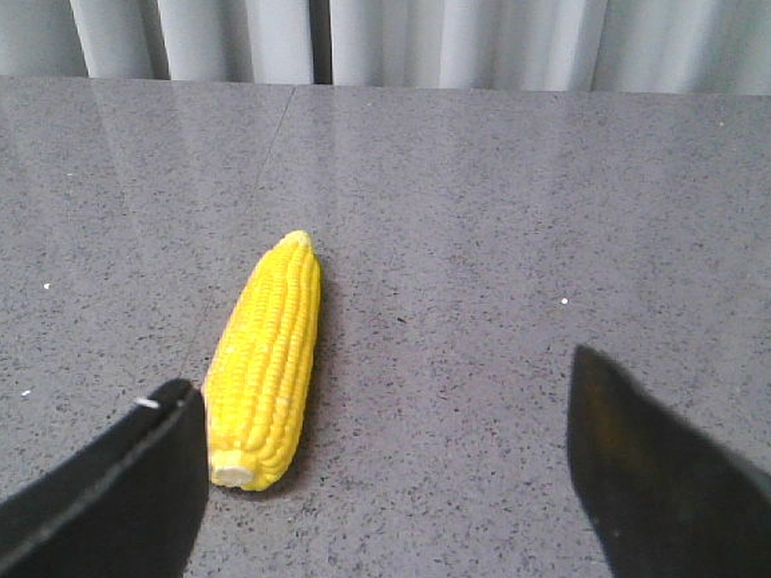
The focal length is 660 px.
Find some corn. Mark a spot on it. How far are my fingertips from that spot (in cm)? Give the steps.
Where the fingertips would meet: pixel (395, 422), depth: about 11.7 cm
Corn: pixel (269, 357), depth: about 32.0 cm
Ahead = object depth - fingertip depth = 32.0 - 11.7 = 20.3 cm
Right of the fingertips: about -5.6 cm
Down from the fingertips: about 2.5 cm
Straight-line distance = sqrt(ahead^2 + right^2 + down^2) = sqrt(20.3^2 + (-5.6)^2 + 2.5^2) = 21.2 cm
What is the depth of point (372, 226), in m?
0.492
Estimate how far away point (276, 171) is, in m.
0.557
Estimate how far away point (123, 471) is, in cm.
8.4
